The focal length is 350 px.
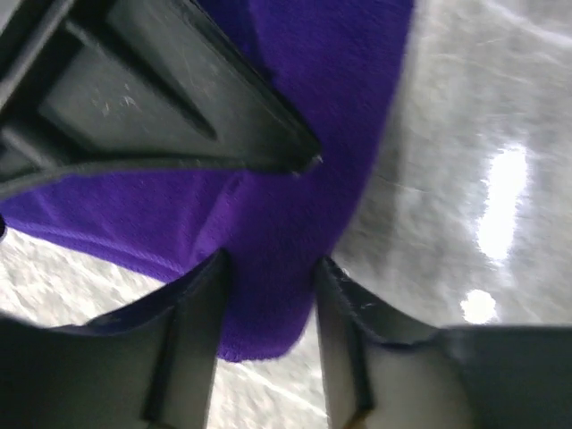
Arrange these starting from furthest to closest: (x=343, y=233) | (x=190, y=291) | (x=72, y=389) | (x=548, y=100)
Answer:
1. (x=343, y=233)
2. (x=548, y=100)
3. (x=190, y=291)
4. (x=72, y=389)

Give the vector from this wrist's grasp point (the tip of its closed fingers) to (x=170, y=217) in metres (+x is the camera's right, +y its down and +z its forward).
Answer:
(-0.051, -0.017, 0.025)

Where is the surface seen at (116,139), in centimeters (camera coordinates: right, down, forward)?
(-5.3, -2.4, 11.0)

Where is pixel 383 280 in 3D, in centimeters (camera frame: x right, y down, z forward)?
(4.5, 2.9, 16.0)

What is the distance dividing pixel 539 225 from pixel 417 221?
1.74 inches

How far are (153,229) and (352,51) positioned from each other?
0.411 ft

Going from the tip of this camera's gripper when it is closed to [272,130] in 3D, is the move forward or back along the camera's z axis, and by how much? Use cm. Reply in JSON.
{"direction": "back", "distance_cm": 3.6}

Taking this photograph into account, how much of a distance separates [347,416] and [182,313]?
42mm

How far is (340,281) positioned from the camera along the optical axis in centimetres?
10.7

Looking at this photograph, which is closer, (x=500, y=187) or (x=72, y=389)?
(x=72, y=389)

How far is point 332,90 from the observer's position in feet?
0.44

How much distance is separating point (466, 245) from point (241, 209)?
3.71 inches

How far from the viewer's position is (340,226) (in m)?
0.15

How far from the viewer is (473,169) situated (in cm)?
13.6

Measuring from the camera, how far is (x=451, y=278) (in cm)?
14.9

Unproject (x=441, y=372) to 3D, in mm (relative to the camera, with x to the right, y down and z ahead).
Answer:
(15, 14, 32)

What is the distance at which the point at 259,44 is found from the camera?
0.457ft

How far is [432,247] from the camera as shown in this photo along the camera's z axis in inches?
5.87

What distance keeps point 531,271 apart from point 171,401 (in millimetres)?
140

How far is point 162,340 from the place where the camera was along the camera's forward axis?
2.71 inches

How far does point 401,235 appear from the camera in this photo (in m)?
0.15

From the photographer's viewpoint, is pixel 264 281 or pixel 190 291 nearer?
pixel 190 291

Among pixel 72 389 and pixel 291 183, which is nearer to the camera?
pixel 72 389

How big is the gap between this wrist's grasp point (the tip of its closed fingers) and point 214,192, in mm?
40

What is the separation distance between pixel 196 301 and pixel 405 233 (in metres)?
0.10

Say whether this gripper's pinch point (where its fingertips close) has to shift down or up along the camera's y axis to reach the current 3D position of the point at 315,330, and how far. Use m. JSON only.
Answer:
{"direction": "down", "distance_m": 0.040}

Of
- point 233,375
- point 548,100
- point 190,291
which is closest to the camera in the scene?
point 190,291
